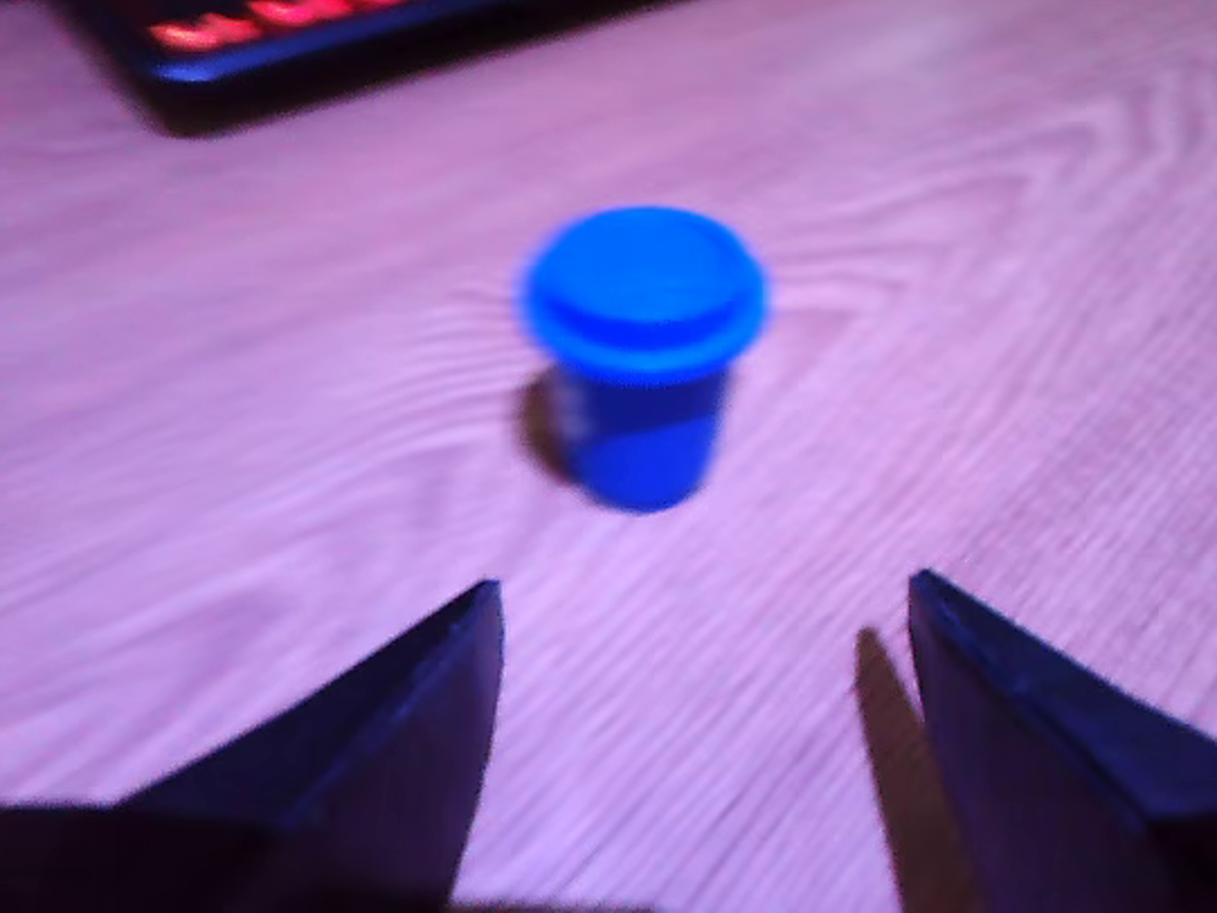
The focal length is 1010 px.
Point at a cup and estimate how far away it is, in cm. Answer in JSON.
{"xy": [642, 295], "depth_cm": 13.6}
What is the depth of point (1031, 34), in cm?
31.0
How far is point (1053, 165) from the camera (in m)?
0.252
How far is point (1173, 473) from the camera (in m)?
0.176
